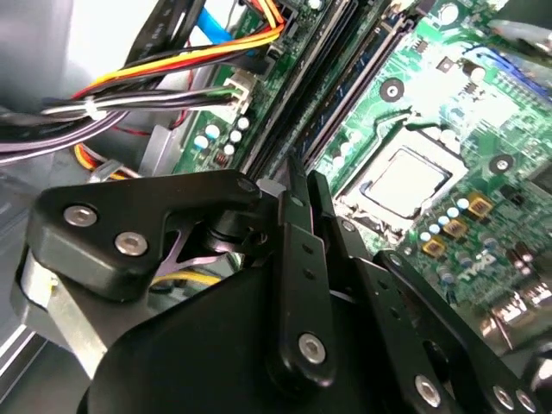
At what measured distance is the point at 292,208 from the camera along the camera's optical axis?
0.390ft

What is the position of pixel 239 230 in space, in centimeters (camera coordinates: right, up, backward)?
(-1.1, -0.8, -11.0)

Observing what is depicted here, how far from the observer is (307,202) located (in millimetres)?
131

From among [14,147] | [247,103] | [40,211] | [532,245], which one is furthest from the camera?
[532,245]

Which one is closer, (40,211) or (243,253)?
(40,211)

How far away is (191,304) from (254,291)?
0.052ft

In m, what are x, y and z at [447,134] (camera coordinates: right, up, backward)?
(0.090, 0.037, -0.177)

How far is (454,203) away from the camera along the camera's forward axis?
0.199 m

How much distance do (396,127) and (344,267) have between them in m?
0.105

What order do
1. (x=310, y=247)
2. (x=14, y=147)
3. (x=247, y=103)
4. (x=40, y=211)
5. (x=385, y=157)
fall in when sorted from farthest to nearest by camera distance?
(x=385, y=157), (x=247, y=103), (x=14, y=147), (x=310, y=247), (x=40, y=211)

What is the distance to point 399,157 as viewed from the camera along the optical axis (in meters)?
0.185

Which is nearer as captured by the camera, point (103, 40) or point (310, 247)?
point (310, 247)

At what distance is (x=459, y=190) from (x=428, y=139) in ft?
0.135

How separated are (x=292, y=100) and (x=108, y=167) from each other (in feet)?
0.359

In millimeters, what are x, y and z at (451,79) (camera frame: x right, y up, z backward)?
(86, 61, -164)

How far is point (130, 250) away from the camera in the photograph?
0.229 feet

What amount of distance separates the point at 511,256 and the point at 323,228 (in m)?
0.157

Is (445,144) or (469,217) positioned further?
(469,217)

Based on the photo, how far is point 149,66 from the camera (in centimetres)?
12.6

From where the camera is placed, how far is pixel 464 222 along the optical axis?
204 mm

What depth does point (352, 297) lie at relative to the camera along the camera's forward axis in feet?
0.307

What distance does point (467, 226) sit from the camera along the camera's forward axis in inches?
8.08

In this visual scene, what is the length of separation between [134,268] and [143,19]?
0.167 metres
